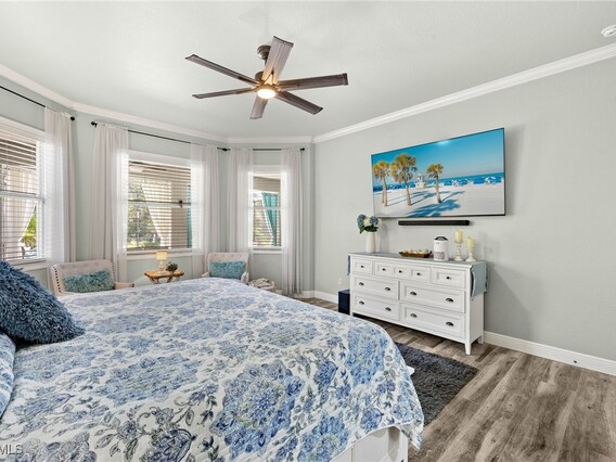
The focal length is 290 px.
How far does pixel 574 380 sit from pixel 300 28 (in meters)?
3.62

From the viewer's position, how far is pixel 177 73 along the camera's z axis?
114 inches

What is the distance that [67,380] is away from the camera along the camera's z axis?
1.01 meters

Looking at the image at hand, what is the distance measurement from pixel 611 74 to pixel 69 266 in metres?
5.69

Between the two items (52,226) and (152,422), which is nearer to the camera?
(152,422)

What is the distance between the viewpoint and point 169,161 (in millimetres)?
4432

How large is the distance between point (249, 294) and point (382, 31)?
231 centimetres

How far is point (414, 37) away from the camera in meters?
2.44

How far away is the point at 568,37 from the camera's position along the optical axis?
249 centimetres

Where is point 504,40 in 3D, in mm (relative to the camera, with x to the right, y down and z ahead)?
(1619, -1574, 2516)

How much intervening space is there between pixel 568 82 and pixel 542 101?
0.22 metres

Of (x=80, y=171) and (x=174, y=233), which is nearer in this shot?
(x=80, y=171)

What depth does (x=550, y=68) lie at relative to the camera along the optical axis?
290 cm

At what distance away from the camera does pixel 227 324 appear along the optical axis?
160cm

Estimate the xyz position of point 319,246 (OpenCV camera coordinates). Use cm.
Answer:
(18, 27, 515)

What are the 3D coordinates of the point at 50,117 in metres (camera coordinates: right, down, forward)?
(-2.98, -1.31, 3.26)

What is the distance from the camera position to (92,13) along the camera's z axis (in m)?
2.08

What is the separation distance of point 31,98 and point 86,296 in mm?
2566

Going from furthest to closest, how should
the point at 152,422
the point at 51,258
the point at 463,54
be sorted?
the point at 51,258 > the point at 463,54 > the point at 152,422

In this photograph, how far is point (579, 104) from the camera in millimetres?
2800

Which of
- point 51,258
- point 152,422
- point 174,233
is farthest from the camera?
point 174,233

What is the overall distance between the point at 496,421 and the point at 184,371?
2.07 m
